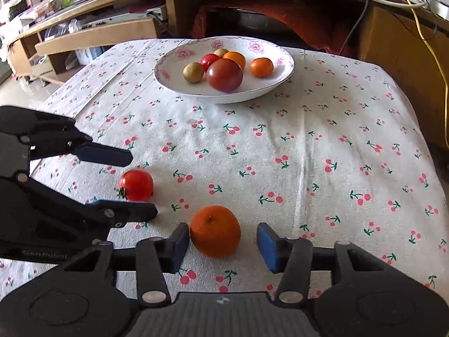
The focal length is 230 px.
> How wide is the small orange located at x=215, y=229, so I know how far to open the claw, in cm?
3 cm
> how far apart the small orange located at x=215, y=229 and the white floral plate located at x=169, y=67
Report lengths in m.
0.25 m
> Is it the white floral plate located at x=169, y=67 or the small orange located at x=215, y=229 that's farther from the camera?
the white floral plate
